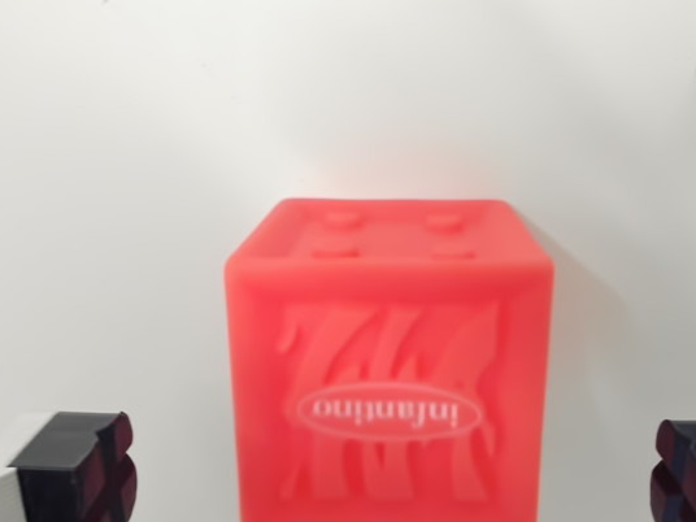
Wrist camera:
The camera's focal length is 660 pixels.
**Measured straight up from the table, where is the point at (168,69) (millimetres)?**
0 millimeters.

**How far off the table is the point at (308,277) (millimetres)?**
52 millimeters.

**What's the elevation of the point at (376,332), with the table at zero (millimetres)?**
51 millimeters.

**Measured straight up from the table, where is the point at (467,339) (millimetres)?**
52 millimeters.

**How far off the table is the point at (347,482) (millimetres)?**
53 millimeters.

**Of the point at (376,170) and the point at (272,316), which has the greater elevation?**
The point at (272,316).

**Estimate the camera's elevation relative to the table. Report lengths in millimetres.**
155 millimeters.

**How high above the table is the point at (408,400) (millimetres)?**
53 millimeters.

